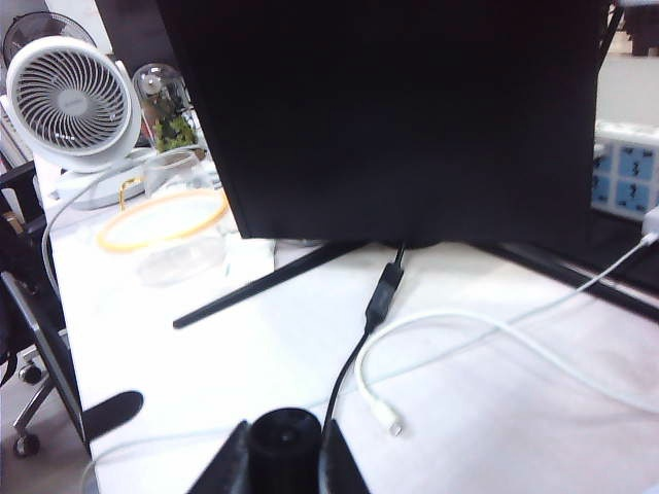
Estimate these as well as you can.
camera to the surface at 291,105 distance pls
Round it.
I'd say 17 inches.
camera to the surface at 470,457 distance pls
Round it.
I'd say 12 inches.
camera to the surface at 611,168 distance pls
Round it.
I'd say 20 inches.
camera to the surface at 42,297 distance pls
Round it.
I'd say 40 inches.
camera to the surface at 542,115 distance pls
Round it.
I'd say 14 inches.
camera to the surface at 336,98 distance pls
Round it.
I'd say 16 inches.
